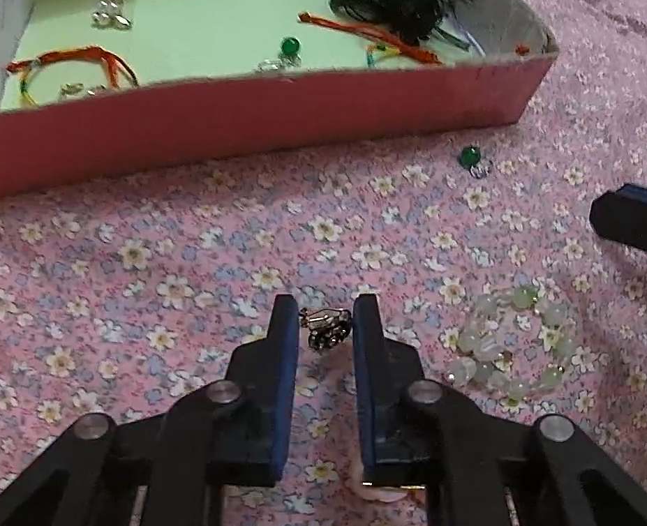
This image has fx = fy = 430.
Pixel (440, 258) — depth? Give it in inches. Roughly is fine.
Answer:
6 in
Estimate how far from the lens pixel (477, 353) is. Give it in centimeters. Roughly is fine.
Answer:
14 cm
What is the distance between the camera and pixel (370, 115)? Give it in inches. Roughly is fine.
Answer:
6 in
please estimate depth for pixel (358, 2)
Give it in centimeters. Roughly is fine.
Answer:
21 cm
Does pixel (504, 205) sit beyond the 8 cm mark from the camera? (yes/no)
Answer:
Yes
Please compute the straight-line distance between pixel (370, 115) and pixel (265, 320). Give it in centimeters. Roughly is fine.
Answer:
9 cm
